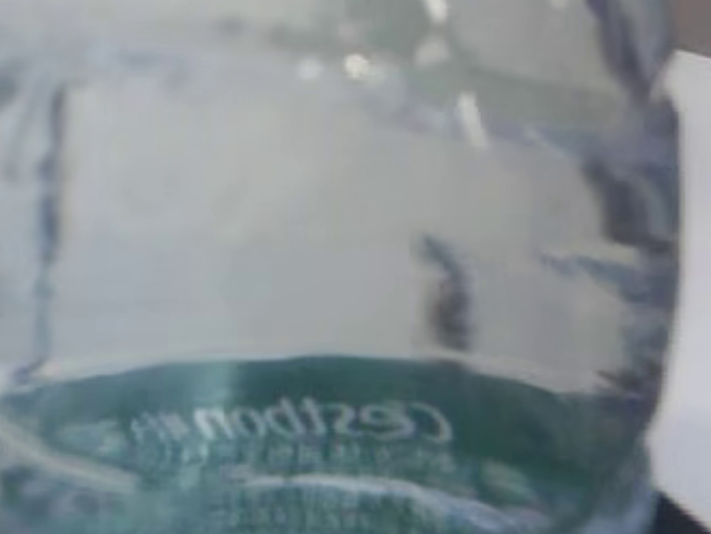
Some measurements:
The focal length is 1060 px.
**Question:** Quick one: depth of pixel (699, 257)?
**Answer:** approximately 23.7 inches

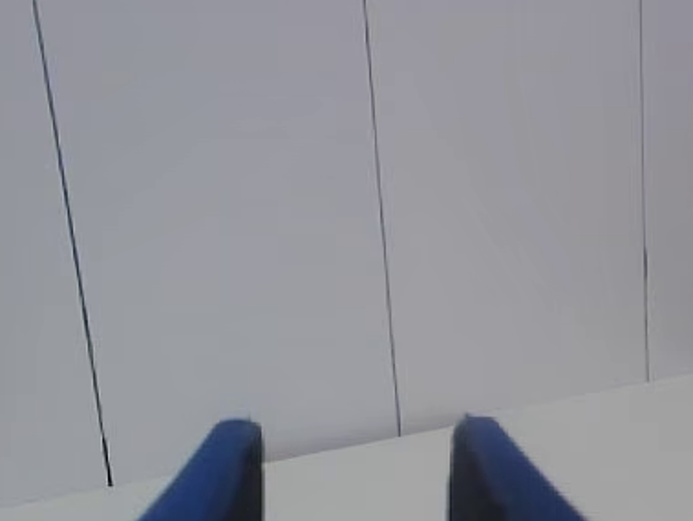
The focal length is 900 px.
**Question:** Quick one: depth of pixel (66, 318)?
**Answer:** approximately 44.9 inches

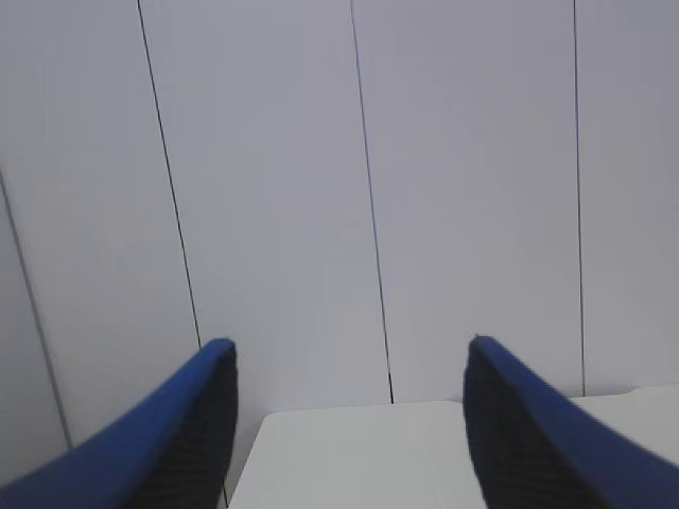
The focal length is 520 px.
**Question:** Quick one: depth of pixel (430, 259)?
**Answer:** approximately 42.2 inches

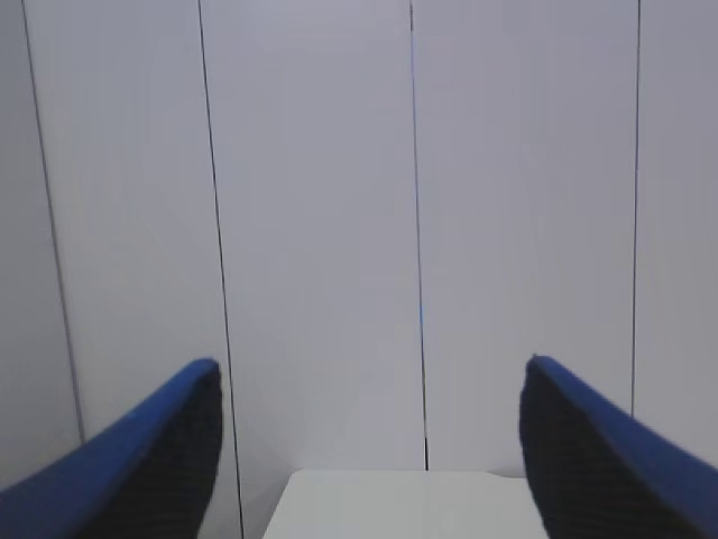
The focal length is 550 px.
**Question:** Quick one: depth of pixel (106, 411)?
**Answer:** approximately 46.7 inches

